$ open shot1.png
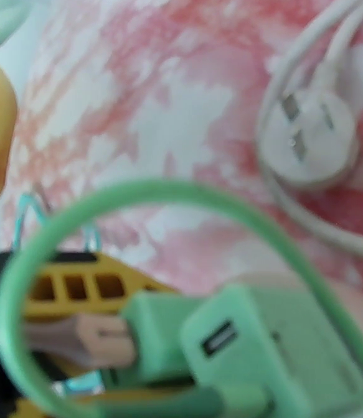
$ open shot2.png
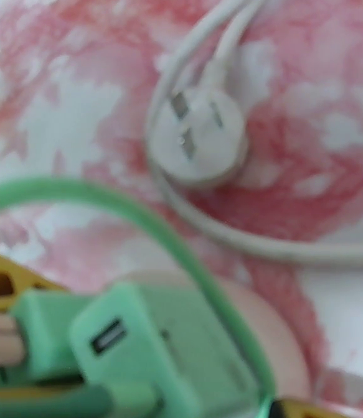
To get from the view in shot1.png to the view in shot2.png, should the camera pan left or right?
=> Right
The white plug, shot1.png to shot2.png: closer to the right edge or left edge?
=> Left edge
